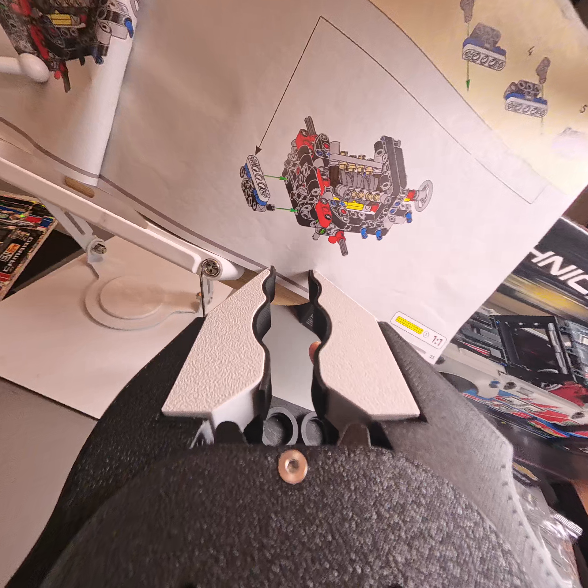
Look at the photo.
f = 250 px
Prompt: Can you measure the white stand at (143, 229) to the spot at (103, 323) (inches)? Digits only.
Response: 7

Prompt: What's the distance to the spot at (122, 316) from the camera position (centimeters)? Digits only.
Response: 26

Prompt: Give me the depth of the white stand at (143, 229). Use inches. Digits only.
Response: 5

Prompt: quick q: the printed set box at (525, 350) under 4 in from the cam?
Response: Nope.

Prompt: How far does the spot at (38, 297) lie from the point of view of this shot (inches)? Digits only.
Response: 10

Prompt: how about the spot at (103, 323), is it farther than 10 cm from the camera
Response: Yep.

